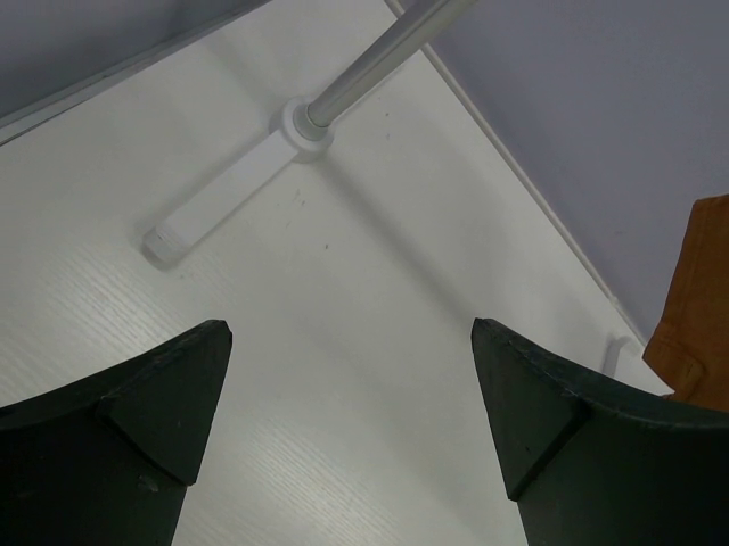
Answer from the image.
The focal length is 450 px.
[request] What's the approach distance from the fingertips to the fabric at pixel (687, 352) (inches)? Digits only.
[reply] 4.6
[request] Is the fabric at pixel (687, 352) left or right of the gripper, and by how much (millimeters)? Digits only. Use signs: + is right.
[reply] 295
